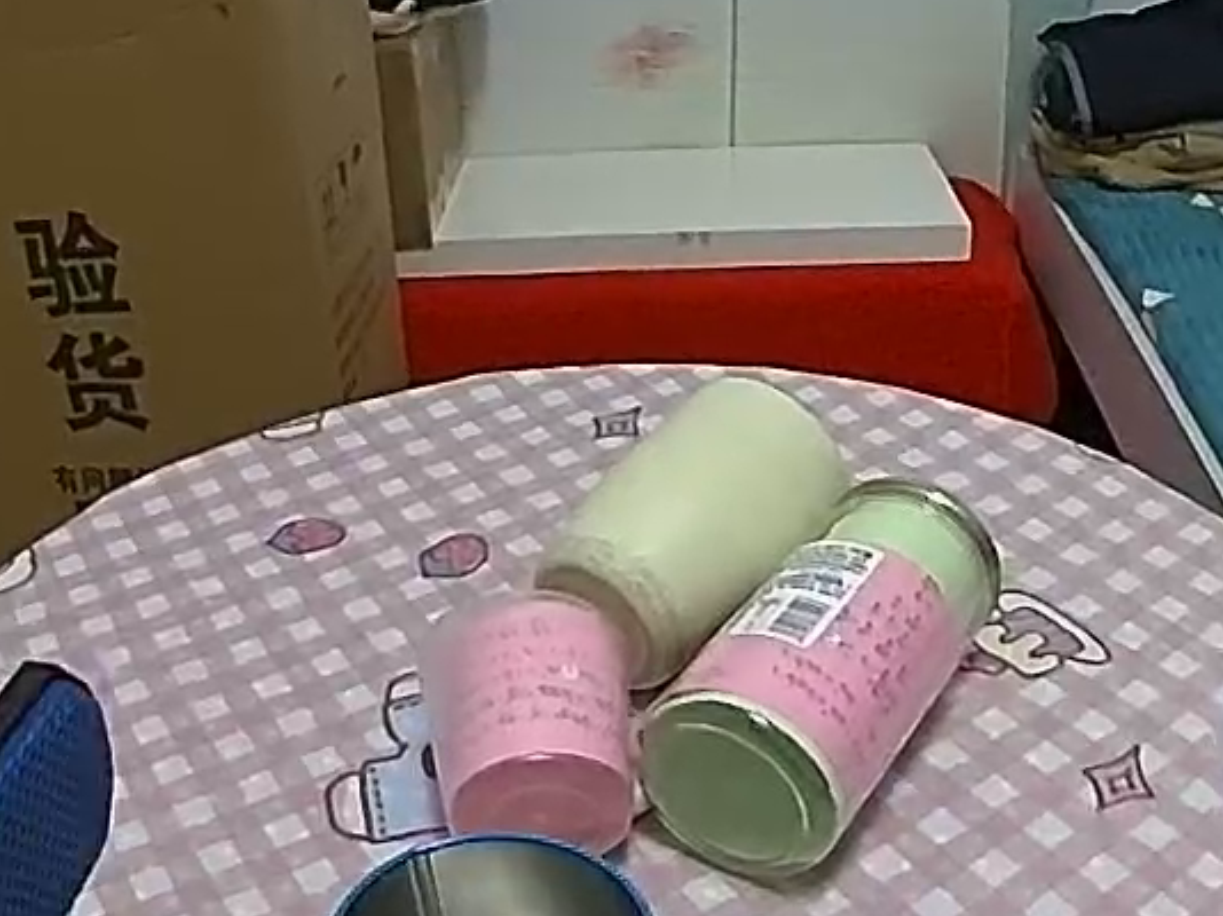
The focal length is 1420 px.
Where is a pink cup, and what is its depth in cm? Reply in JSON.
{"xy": [532, 713], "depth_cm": 39.3}
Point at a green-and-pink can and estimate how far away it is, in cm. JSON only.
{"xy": [816, 683], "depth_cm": 38.8}
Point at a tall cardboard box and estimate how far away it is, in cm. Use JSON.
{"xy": [143, 198], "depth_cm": 116.7}
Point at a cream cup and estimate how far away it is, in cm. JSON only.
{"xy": [690, 514], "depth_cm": 46.9}
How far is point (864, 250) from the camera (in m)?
1.627
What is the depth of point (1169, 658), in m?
0.478
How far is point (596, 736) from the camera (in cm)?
39.3
